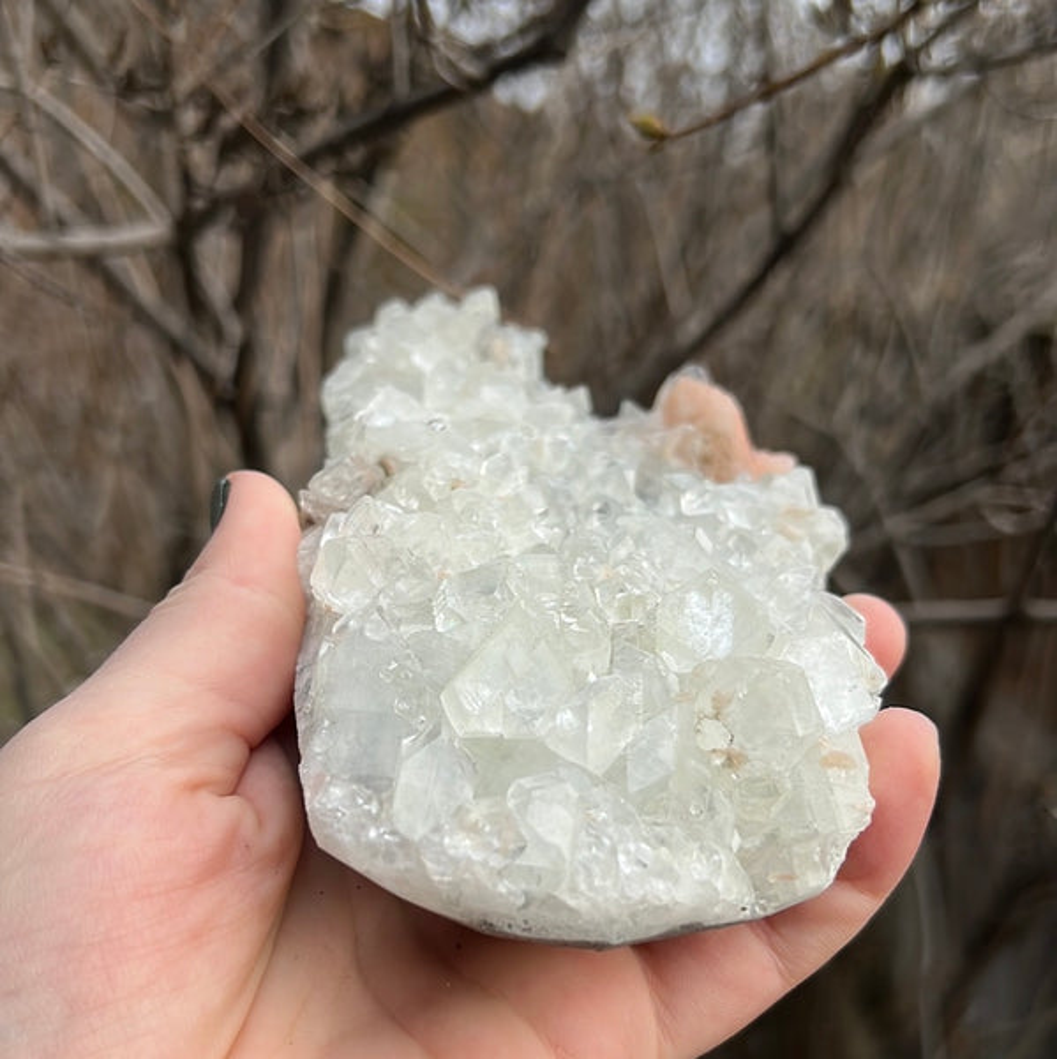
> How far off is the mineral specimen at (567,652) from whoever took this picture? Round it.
The camera is 21 cm from the mineral specimen at (567,652).
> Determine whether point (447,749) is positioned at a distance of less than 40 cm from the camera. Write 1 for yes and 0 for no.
1
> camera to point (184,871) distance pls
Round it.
Maybe 22 cm.
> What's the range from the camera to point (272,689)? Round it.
That's 24 cm.
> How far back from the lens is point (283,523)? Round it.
That's 26 cm.
